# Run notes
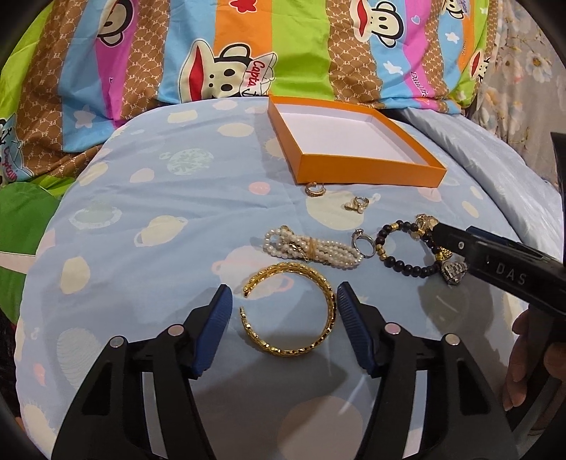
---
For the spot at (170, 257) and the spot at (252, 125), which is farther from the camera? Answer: the spot at (252, 125)
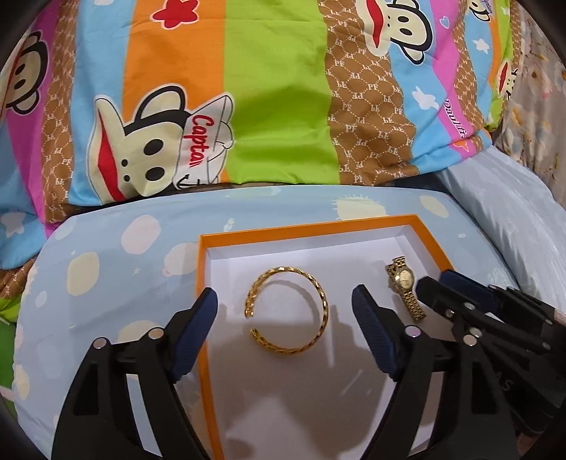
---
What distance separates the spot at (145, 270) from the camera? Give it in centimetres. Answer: 16 cm
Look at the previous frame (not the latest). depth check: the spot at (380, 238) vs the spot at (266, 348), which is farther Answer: the spot at (380, 238)
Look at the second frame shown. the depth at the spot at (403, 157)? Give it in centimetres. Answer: 28 cm
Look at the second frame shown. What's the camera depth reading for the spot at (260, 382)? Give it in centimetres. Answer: 11 cm
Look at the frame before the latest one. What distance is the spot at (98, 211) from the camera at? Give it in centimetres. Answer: 15 cm
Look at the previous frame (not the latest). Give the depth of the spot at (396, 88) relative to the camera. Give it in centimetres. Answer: 44 cm
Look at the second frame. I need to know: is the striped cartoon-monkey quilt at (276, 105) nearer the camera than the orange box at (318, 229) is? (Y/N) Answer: N
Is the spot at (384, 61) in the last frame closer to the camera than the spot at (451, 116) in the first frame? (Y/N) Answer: Y
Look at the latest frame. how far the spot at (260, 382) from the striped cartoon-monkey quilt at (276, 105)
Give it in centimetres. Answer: 29 cm
